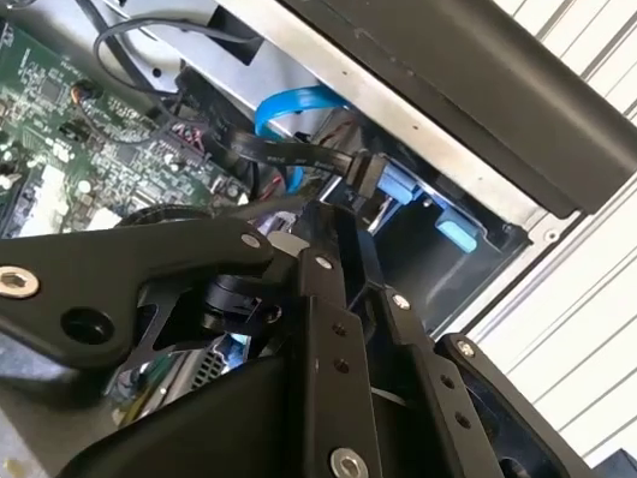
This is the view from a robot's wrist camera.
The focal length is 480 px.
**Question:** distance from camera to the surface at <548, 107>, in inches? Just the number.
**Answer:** 6.0

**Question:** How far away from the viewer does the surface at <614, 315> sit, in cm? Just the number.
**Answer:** 35.0

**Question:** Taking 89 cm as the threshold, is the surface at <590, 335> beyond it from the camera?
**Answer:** no

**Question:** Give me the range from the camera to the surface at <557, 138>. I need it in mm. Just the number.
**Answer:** 153

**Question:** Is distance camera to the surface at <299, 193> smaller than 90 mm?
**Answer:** no

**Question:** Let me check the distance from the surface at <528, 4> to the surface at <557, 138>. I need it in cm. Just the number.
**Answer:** 17.0

